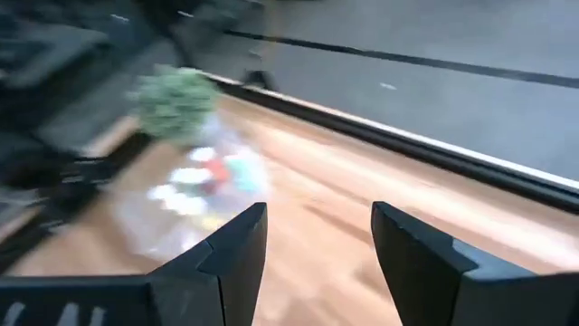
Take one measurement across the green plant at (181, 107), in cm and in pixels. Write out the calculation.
Real size: about 13.3 cm
Endpoints: (140, 82), (205, 121)
Size in the image = sqrt((205 - 140)^2 + (121 - 82)^2) = 76 px
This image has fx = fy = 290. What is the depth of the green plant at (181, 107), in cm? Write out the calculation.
Distance from the camera = focal length * real size / size in the image = 290 * 13.3 / 76 = 50.8 cm
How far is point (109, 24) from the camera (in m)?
2.83
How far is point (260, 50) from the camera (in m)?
2.59
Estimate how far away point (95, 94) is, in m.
2.92
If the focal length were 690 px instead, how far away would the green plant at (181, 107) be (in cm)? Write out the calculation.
Distance from the camera = focal length * real size / size in the image = 690 * 13.3 / 76 = 120.8 cm
